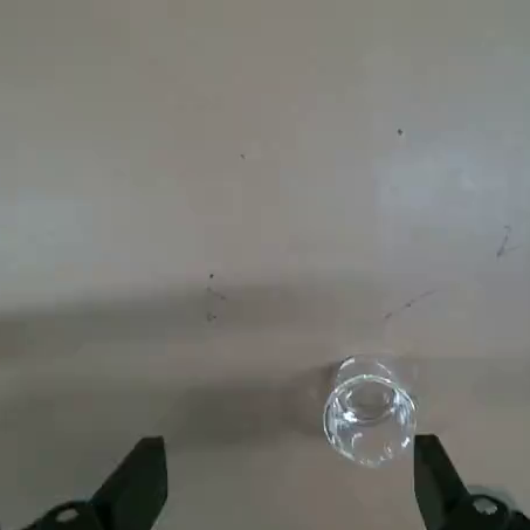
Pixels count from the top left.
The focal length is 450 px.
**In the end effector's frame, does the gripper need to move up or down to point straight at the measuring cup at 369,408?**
down

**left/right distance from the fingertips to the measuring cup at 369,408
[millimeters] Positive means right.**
42

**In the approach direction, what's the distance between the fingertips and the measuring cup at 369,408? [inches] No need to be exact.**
6

